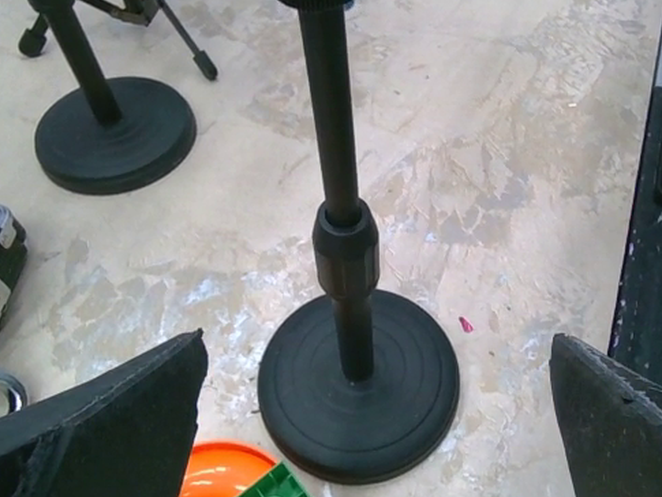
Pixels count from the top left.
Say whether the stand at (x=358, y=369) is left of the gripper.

yep

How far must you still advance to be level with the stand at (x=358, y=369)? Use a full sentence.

Projected onto the approach axis, the distance from the fingertips to the stand at (x=358, y=369) comes to 72 millimeters.

